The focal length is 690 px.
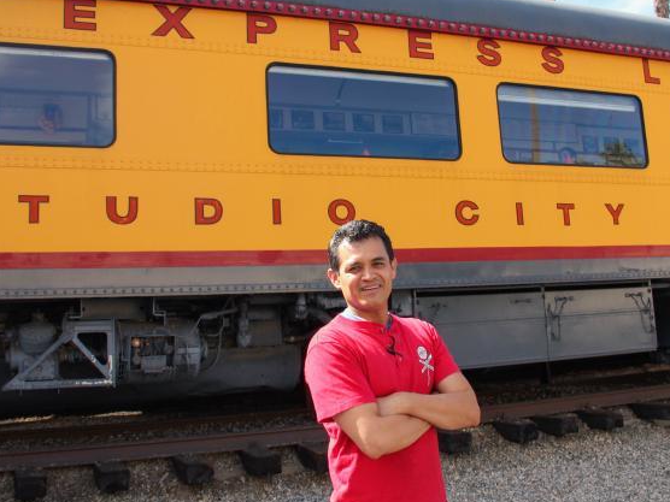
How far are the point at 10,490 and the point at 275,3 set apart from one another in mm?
3539

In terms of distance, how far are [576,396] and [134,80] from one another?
430cm

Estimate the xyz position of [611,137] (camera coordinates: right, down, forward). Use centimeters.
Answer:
(238, -97, 585)

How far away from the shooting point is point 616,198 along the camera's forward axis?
18.9 feet

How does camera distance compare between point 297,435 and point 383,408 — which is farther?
point 297,435

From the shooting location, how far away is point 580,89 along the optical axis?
18.8 feet

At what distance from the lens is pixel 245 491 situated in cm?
429

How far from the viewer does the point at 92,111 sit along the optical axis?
14.4 ft

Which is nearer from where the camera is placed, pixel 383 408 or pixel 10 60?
pixel 383 408

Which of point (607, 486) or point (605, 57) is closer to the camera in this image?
point (607, 486)

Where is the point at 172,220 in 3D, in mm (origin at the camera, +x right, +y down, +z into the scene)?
(-1049, -196, 4445)

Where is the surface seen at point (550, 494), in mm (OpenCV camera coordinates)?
(1351, 1527, 4333)

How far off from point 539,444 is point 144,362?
2969mm

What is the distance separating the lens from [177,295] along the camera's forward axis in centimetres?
446

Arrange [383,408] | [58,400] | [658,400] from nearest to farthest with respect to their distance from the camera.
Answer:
[383,408] → [58,400] → [658,400]

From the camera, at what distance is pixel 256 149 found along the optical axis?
4688mm

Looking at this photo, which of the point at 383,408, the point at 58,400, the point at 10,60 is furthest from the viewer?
the point at 58,400

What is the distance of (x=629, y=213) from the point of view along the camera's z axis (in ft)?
19.0

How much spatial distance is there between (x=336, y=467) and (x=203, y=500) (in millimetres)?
2461

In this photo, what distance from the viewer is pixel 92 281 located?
14.0ft

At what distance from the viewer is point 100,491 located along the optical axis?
13.6ft

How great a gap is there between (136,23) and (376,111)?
5.81 feet

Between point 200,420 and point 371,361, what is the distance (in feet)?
11.7
